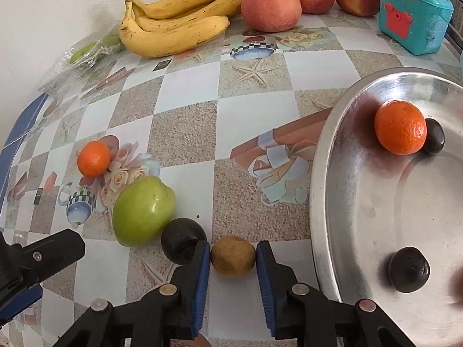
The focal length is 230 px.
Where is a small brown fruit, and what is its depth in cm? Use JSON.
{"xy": [233, 256], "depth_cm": 11.4}
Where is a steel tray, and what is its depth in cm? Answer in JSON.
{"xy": [337, 172], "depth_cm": 11.7}
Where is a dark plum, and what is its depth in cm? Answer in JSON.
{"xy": [182, 240], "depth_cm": 12.7}
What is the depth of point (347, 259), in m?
0.110
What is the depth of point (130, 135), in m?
0.206
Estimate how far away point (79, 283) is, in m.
0.157
